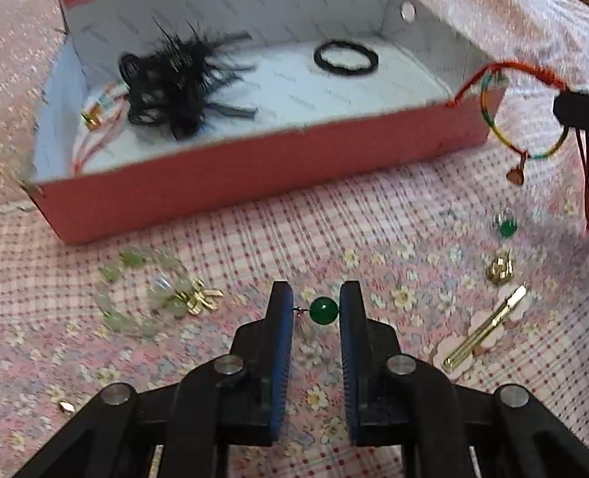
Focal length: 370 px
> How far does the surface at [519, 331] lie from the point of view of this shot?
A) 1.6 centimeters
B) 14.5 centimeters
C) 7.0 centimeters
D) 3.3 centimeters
B
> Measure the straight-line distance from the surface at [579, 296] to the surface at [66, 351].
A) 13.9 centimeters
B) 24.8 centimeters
B
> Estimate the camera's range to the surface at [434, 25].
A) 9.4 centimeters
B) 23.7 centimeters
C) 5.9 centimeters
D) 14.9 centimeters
B
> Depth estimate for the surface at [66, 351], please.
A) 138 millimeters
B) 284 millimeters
A
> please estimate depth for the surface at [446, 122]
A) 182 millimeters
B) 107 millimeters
A
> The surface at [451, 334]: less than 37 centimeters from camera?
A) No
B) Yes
B
